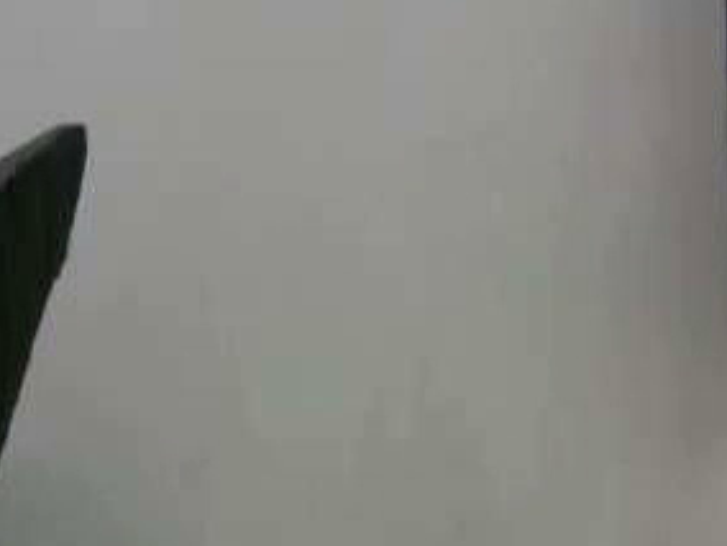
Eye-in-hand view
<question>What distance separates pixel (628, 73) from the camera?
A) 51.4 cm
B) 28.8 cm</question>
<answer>A</answer>
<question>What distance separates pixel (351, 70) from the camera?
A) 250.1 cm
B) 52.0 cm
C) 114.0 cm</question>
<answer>B</answer>
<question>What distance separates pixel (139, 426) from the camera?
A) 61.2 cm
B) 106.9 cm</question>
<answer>A</answer>
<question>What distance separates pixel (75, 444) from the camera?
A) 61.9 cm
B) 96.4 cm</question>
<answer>A</answer>
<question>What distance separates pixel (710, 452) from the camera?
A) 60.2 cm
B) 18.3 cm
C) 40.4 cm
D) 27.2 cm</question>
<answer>A</answer>
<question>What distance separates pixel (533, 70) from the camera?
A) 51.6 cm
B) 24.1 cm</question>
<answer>A</answer>
